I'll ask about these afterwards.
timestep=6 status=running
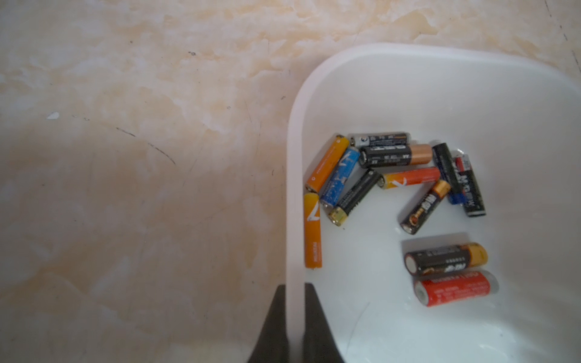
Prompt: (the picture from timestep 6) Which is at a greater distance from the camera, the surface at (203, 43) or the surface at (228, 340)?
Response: surface at (203, 43)

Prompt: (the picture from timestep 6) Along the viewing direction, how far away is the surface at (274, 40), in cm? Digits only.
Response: 16.8

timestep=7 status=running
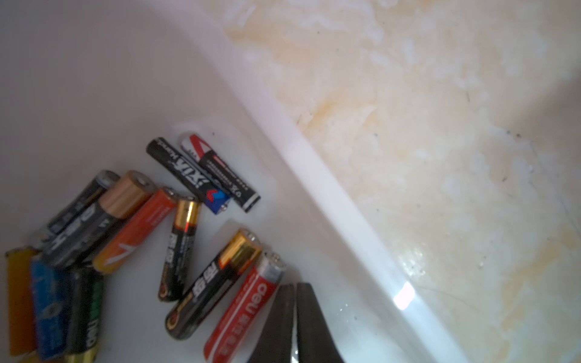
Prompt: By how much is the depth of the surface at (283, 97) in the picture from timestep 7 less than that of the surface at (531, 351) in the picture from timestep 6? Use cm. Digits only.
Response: 3.0

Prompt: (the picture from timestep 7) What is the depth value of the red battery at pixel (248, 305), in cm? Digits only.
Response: 8.7

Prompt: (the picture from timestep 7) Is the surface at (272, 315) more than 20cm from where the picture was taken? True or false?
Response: False

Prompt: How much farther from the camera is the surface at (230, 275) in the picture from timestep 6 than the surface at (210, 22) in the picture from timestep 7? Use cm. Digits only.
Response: 2.3

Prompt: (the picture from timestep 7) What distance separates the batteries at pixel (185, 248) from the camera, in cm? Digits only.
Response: 9.2

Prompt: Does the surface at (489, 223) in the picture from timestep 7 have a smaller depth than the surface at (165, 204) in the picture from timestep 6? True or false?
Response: True

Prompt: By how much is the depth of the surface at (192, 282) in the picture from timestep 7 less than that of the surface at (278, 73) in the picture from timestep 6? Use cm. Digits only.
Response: 6.6

